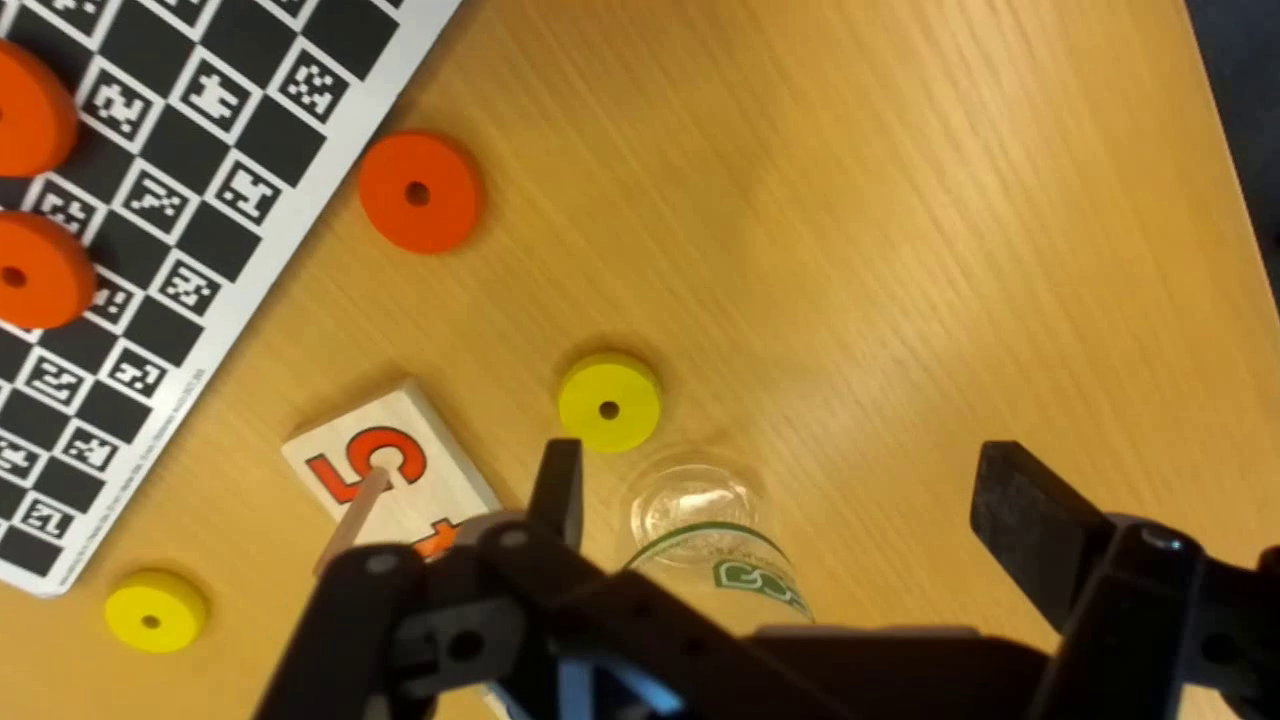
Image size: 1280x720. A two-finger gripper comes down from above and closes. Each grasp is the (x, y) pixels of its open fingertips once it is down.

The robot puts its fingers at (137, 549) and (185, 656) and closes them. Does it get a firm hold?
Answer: Yes

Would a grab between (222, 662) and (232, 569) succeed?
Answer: No

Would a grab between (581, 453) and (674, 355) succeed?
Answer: Yes

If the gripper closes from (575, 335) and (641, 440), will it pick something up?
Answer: No

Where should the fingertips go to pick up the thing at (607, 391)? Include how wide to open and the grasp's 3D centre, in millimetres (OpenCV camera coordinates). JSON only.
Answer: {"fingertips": [[560, 426], [661, 351]], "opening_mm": 47, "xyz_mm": [-12, 9, 259]}

